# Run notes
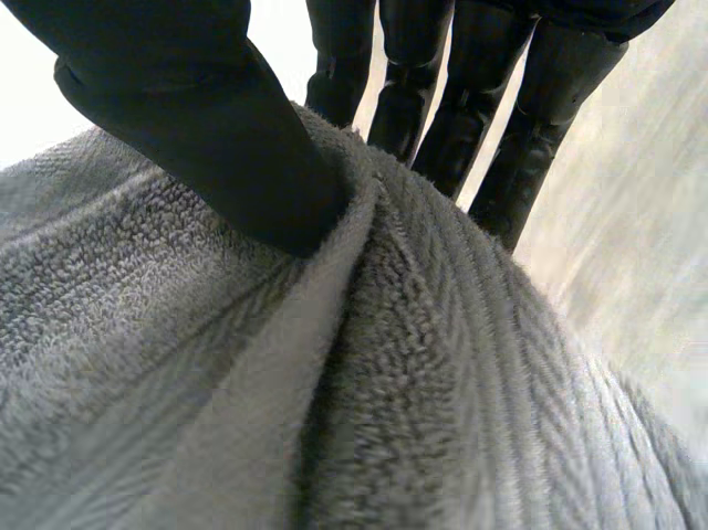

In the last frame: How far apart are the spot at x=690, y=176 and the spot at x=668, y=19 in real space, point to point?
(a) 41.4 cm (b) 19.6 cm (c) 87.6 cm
b
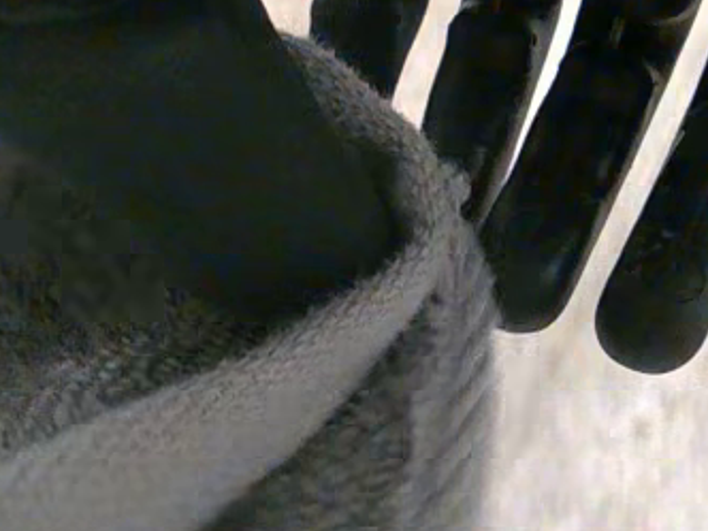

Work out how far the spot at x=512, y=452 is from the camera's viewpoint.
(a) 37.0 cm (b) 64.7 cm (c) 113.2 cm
b
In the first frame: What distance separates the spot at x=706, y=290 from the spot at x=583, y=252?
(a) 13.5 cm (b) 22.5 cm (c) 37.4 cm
a
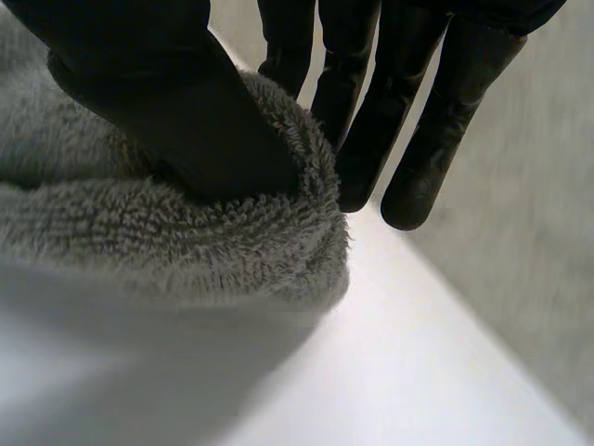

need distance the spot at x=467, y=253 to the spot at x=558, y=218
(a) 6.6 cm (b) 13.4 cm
b
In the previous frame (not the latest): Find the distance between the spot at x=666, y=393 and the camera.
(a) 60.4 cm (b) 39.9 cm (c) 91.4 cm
a
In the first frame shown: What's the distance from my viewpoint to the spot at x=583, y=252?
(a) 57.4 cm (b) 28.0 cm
a
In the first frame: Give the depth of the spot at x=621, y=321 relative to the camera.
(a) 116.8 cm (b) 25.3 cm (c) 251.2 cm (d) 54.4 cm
d
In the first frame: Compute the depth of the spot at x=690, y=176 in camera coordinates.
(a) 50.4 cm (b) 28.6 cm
a
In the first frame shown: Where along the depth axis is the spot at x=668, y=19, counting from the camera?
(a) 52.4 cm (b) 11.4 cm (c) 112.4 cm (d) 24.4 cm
a
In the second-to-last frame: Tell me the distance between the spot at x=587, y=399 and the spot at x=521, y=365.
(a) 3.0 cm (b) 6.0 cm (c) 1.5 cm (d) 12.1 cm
b
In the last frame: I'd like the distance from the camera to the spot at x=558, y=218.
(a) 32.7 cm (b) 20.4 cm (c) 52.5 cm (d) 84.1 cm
c
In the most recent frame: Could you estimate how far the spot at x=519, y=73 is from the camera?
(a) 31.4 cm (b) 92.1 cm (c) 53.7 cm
c
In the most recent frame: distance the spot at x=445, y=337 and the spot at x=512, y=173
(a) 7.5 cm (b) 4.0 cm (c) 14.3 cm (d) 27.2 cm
d
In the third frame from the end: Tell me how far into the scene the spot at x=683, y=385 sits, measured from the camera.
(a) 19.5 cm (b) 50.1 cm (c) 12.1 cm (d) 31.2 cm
b
